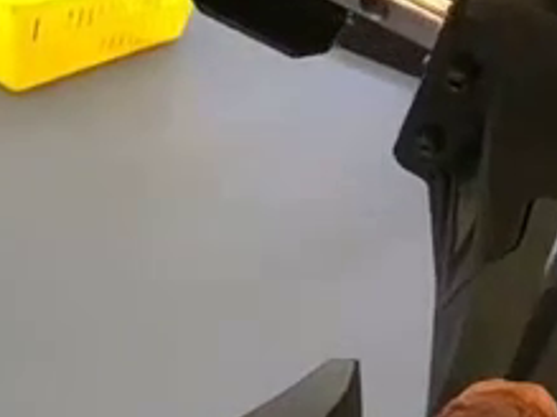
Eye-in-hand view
> How far does pixel <453, 222> lie from the point of view of this shot, in meters?
0.16 m
> How far is pixel <220, 283> to pixel <453, 222>, in meters?
0.21 m
> Tell me how far it is between pixel <118, 179> and pixel <311, 349>. (in meters)
0.13 m
> depth check: pixel <273, 375> beyond pixel <153, 36>?
Nope
> Please give distance of pixel <273, 375> from pixel <174, 235>. (in meters)
0.09 m
> At what distance from the camera does pixel <311, 349> appear, in meters?
0.34 m
